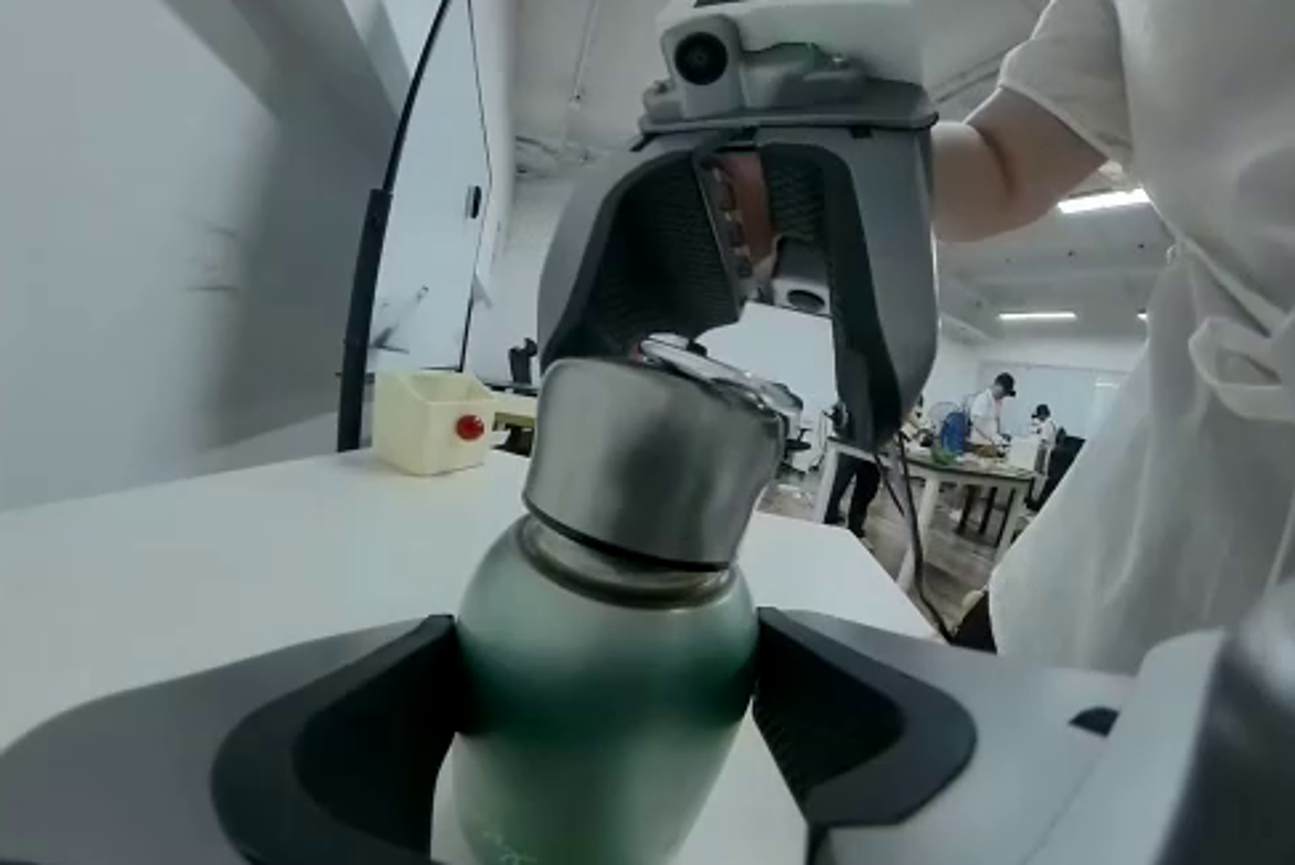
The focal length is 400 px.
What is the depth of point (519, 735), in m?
0.08
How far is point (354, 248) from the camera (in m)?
1.07
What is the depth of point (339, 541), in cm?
24.4
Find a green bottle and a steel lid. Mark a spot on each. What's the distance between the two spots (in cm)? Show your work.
Green bottle: at (604, 733), depth ≈ 7.3 cm
Steel lid: at (642, 443), depth ≈ 7.5 cm
Offset across the image ≈ 6.4 cm
Depth offset = 7.5 - 7.3 = 0.2 cm
Straight-line distance = sqrt(offset across the image^2 + depth offset^2) = sqrt(6.4^2 + 0.2^2) = 6.4 cm
